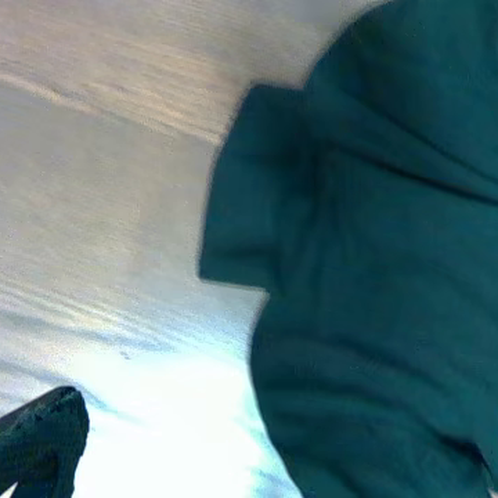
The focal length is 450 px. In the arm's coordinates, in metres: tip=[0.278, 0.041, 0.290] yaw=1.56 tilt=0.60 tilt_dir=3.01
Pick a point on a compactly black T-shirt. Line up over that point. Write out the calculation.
Compactly black T-shirt: pixel (475, 198)
Spot straight below the gripper: (265, 335)
Offset right in the image ≈ 0.192 m
Offset up in the image ≈ 0.127 m
Image right, in the arm's axes = (cos(yaw), sin(yaw)) = (cos(1.56), sin(1.56)) = (0.011, 1.000)
Image up, in the arm's axes = (-sin(yaw), cos(yaw)) = (-1.000, 0.011)
Move = offset right × image right + offset up × image up = 0.192 × (0.011, 1.000) + 0.127 × (-1.000, 0.011) = (-0.125, 0.193) m
Goal = tip + move = (0.278, 0.041) + (-0.125, 0.193) = (0.153, 0.234) m
Length of the move = √((-0.125)² + 0.193²) = 0.230 m
Lined up before the move (within 0.02 m)? 0.230 ≥ 0.02, so no
